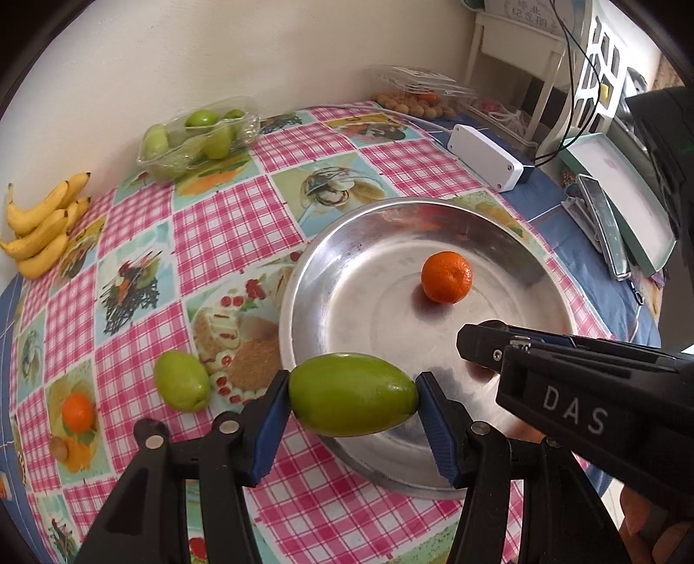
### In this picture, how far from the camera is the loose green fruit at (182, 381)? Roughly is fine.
137 mm

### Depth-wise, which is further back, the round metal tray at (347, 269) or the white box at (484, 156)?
The white box

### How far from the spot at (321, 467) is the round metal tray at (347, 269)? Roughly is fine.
147 mm

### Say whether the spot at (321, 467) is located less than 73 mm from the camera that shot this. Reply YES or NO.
NO

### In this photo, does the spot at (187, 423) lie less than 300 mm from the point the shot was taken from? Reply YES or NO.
YES

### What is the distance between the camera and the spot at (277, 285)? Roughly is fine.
207 mm

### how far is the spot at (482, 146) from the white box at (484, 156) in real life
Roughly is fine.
14 mm

